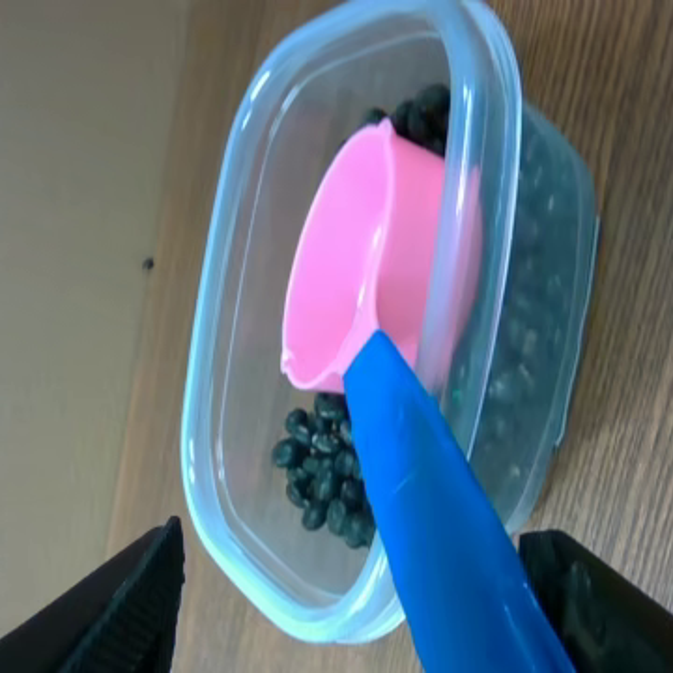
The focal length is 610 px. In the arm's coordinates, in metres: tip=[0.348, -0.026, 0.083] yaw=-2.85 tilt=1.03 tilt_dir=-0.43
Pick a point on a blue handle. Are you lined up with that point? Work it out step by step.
Blue handle: at (475, 619)
Where the gripper would land if it went straight down: (391, 553)
Offset right in the image ≈ 0.020 m
Offset up in the image ≈ -0.005 m
Image right, in the arm's axes = (cos(yaw), sin(yaw)) = (cos(-2.85), sin(-2.85)) = (-0.958, -0.287)
Image up, in the arm's axes = (-sin(yaw), cos(yaw)) = (0.287, -0.958)
Move = offset right × image right + offset up × image up = 0.020 × (-0.958, -0.287) + (-0.005) × (0.287, -0.958) = (-0.021, -0.001) m
Target = tip + move = (0.348, -0.026) + (-0.021, -0.001) = (0.327, -0.027) m
Length of the move = √((-0.021)² + (-0.001)²) = 0.021 m
Lined up (within 0.02 m)? 0.021 ≥ 0.02, so no
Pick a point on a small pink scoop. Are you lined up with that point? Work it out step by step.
Small pink scoop: at (389, 217)
Where the gripper would land if it went straight down: (391, 553)
Offset right in the image ≈ -0.023 m
Offset up in the image ≈ 0.069 m
Image right, in the arm's axes = (cos(yaw), sin(yaw)) = (cos(-2.85), sin(-2.85)) = (-0.958, -0.287)
Image up, in the arm's axes = (-sin(yaw), cos(yaw)) = (0.287, -0.958)
Move = offset right × image right + offset up × image up = -0.023 × (-0.958, -0.287) + 0.069 × (0.287, -0.958) = (0.042, -0.060) m
Target = tip + move = (0.348, -0.026) + (0.042, -0.060) = (0.390, -0.086) m
Length of the move = √(0.042² + (-0.060)²) = 0.073 m
Lined up (within 0.02 m)? 0.073 ≥ 0.02, so no
